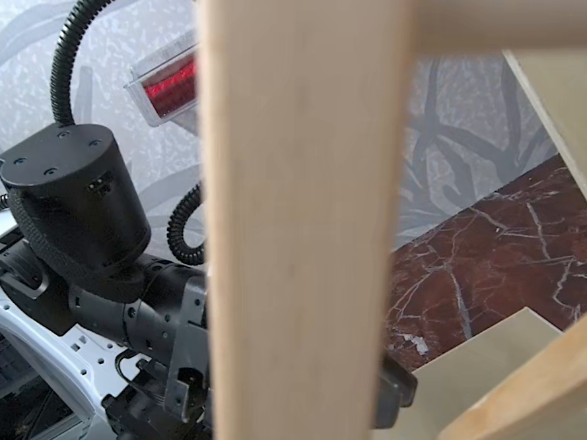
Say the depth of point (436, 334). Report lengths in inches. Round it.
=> The depth is 20 inches.
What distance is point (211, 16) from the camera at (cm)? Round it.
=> 4 centimeters or so.
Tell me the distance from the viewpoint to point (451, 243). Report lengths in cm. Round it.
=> 65 centimeters, roughly.
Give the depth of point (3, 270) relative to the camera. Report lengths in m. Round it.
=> Approximately 0.30 meters.
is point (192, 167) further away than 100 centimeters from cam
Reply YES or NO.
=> NO
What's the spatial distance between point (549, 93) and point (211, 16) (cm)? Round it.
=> About 38 centimeters apart.
